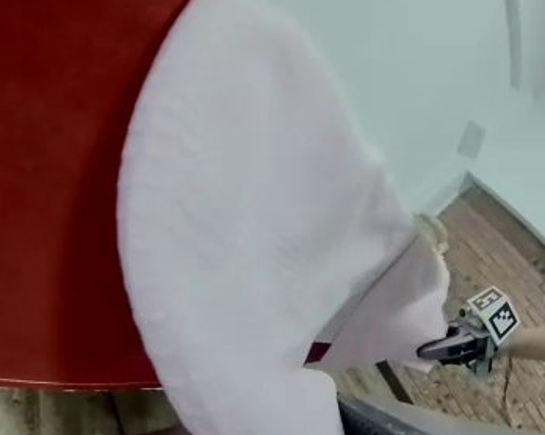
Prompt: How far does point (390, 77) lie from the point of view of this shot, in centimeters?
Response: about 93.2 centimeters

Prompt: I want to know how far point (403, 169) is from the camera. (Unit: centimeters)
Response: about 131.9 centimeters

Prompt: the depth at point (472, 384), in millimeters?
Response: about 849 millimeters

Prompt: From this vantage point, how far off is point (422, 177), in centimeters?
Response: about 142.6 centimeters

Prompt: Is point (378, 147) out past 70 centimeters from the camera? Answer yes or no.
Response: yes

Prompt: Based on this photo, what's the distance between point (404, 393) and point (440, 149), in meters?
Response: about 1.677 meters

